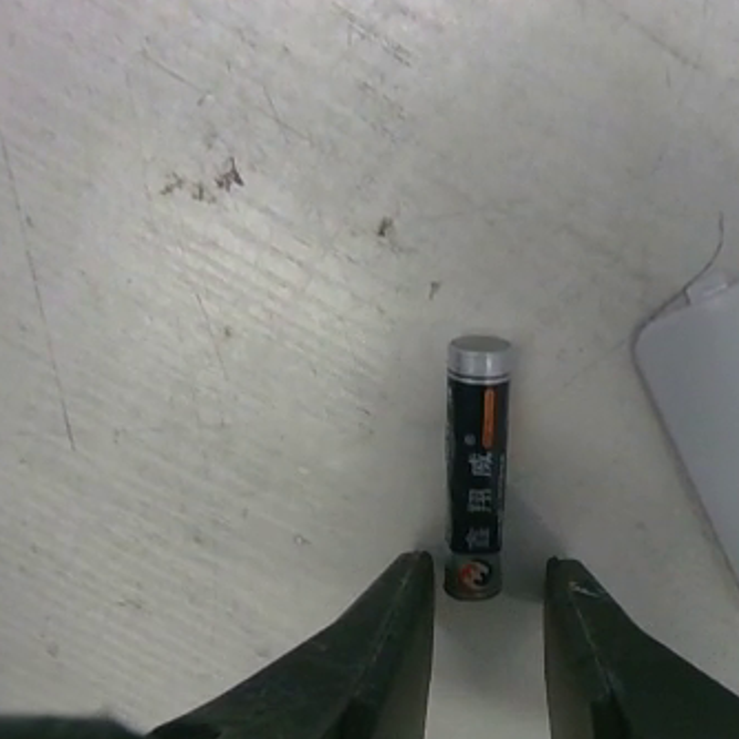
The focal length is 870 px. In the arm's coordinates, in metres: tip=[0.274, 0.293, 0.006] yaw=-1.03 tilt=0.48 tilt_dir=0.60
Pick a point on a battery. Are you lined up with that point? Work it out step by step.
Battery: pixel (479, 357)
Spot straight below the gripper: (484, 573)
Gap right in the picture ≈ 0.000 m
Gap up in the picture ≈ 0.040 m
Picture right, in the arm's axes = (cos(yaw), sin(yaw)) = (cos(-1.03), sin(-1.03)) = (0.515, -0.857)
Picture up, in the arm's axes = (-sin(yaw), cos(yaw)) = (0.857, 0.515)
Move = gap right × picture right + gap up × picture up = 0.000 × (0.515, -0.857) + 0.040 × (0.857, 0.515) = (0.034, 0.021) m
New position = tip + move = (0.274, 0.293) + (0.034, 0.021) = (0.308, 0.314) m
Length of the move = √(0.034² + 0.021²) = 0.040 m
Lined up (within 0.02 m)? 0.040 ≥ 0.02, so no
